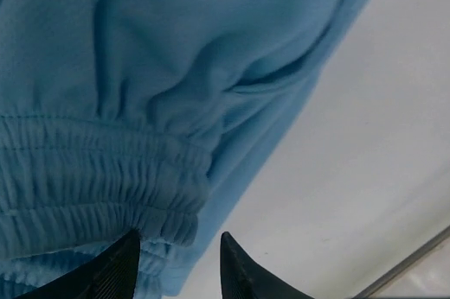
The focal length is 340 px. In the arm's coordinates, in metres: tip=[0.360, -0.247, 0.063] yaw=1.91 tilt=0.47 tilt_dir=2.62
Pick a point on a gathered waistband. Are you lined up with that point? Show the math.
Gathered waistband: at (45, 187)
Going straight down, the gripper lands at: (174, 231)
Offset right in the picture ≈ -0.046 m
Offset up in the picture ≈ 0.037 m
Picture right, in the arm's axes = (cos(yaw), sin(yaw)) = (cos(1.91), sin(1.91)) = (-0.333, 0.943)
Picture up, in the arm's axes = (-sin(yaw), cos(yaw)) = (-0.943, -0.333)
Move = offset right × picture right + offset up × picture up = -0.046 × (-0.333, 0.943) + 0.037 × (-0.943, -0.333) = (-0.020, -0.056) m
New position = tip + move = (0.360, -0.247) + (-0.020, -0.056) = (0.340, -0.303) m
Distance to move = √((-0.020)² + (-0.056)²) = 0.059 m
Lined up (within 0.02 m)? 0.059 ≥ 0.02, so no
